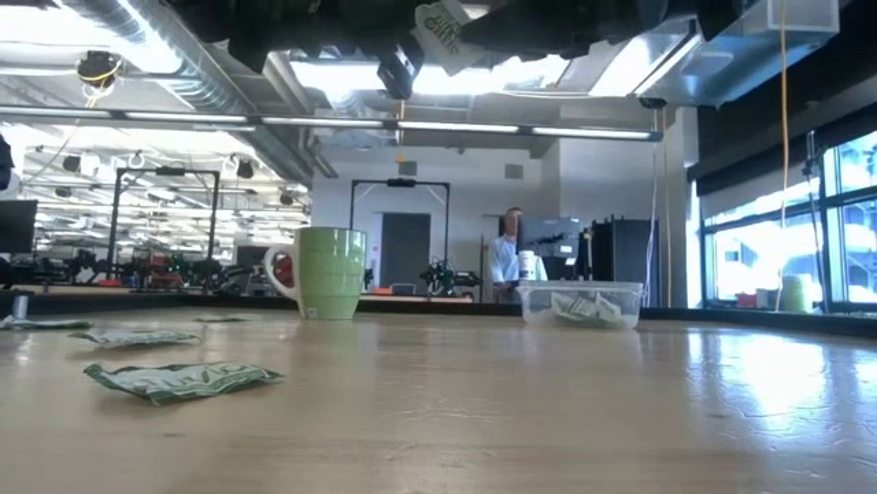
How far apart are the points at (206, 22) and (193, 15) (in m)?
0.012
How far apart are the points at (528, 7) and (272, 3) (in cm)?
21.0
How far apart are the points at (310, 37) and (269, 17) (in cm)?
4.0
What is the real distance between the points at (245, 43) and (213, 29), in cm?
3.5
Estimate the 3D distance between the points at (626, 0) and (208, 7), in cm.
34.0
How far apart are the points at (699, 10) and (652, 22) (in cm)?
12.5
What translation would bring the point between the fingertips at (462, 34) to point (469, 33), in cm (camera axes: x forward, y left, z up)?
-0.5, -0.5, -0.1
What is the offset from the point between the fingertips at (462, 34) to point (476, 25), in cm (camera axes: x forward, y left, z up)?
-0.7, -1.0, 0.3
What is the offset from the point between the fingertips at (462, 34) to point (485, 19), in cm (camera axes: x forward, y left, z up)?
-0.9, -1.6, 0.7
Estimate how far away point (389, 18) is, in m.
0.346
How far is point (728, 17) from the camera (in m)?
0.342
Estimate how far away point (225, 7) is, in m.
0.402
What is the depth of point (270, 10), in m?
0.373
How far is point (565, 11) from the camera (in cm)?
30.6
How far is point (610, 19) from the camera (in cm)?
32.7
